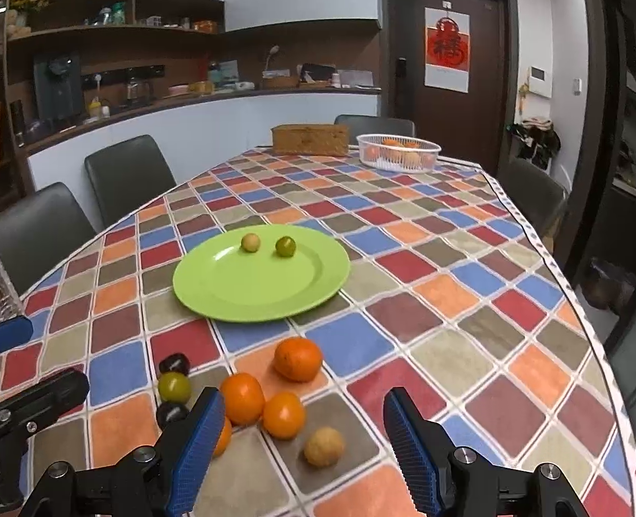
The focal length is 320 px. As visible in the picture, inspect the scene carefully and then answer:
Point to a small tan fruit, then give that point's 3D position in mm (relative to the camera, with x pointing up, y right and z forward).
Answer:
[251, 243], at (22, -92, 434)

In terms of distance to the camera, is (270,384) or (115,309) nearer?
(270,384)

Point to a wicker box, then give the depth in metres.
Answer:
(309, 139), 1.011 metres

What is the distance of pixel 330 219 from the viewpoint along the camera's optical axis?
0.551 meters

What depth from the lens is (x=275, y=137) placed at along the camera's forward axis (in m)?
1.031

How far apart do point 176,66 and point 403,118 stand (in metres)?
1.694

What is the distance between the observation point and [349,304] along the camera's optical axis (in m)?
0.348

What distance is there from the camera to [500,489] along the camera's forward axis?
2.29 inches

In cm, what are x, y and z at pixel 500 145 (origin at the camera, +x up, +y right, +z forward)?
(90.0, 137.0, 200.6)

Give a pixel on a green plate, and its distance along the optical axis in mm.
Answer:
[217,297], 350 mm

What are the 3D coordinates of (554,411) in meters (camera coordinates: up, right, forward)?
(-0.132, 0.228, 0.211)

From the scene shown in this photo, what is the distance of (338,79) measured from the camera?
1.958 metres

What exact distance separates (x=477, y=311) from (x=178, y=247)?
17.40 inches

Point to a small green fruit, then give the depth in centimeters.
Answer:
(285,246), 42.0 centimeters

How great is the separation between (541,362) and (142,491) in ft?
1.182

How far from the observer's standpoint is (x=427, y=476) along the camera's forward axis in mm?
65

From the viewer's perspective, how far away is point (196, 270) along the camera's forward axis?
0.391m

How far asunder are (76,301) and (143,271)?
11.7cm

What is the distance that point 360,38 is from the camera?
1.820 metres

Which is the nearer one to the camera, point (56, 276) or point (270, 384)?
point (270, 384)

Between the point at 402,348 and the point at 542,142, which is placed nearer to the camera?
the point at 402,348
